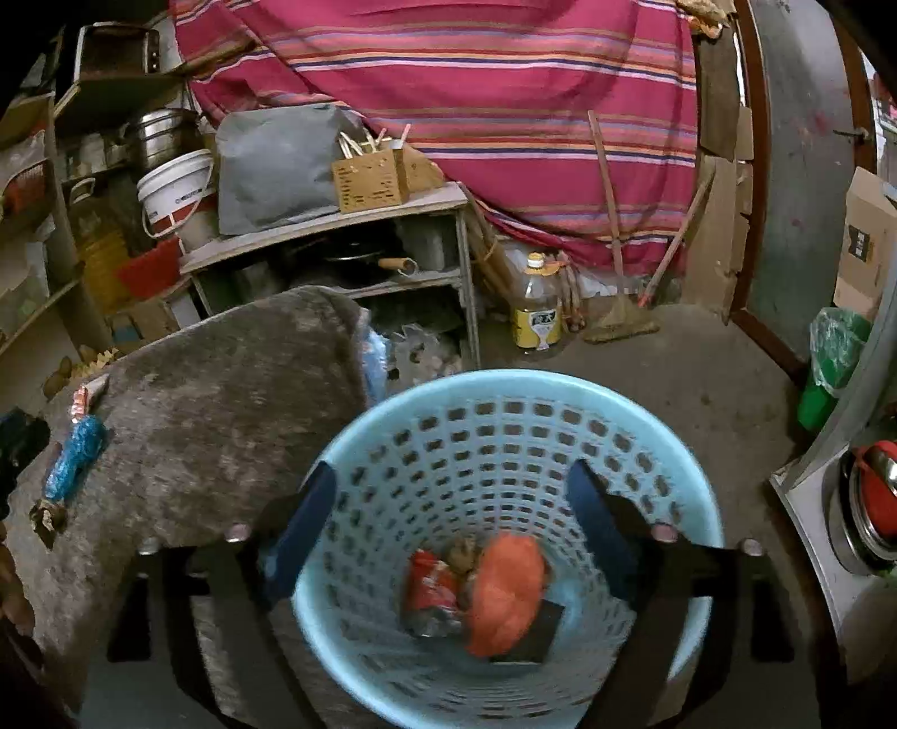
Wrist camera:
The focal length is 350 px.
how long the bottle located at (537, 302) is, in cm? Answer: 30.8 centimeters
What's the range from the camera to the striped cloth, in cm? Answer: 80.4 centimeters
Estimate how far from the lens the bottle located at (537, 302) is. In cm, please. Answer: 102.8 centimeters
